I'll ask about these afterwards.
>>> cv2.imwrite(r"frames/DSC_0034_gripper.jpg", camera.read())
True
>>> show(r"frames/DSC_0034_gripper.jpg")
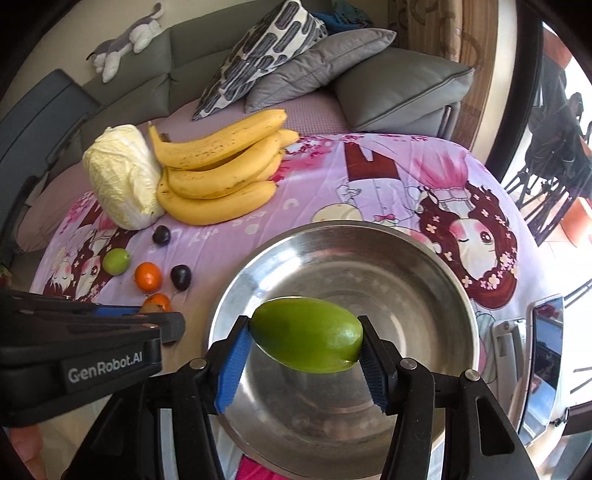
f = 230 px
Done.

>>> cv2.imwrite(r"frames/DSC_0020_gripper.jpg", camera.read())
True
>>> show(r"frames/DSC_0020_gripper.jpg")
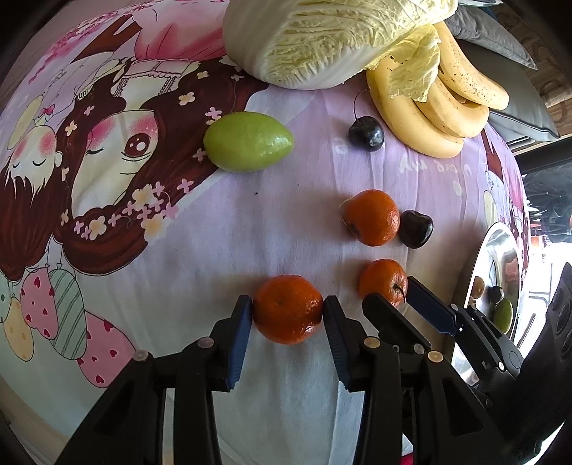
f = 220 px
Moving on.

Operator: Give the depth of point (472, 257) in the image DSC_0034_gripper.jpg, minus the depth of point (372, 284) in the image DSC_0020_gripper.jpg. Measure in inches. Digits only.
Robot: 3.5
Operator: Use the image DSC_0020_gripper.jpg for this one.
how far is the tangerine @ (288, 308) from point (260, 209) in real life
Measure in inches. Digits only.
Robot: 2.0
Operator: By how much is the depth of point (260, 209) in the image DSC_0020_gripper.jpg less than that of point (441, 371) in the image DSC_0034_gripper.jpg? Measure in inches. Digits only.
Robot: 1.5
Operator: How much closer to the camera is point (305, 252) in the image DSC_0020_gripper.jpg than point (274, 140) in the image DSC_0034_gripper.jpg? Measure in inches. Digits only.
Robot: 5.7
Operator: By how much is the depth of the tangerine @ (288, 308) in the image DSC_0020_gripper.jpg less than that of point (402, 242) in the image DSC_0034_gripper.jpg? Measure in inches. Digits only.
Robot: 4.0
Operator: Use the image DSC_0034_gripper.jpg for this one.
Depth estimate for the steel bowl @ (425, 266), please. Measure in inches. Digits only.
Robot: 7.4
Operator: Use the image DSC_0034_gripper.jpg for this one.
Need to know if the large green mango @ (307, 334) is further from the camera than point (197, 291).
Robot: no
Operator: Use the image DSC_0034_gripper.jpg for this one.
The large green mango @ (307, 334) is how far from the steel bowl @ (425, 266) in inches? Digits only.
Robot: 6.0
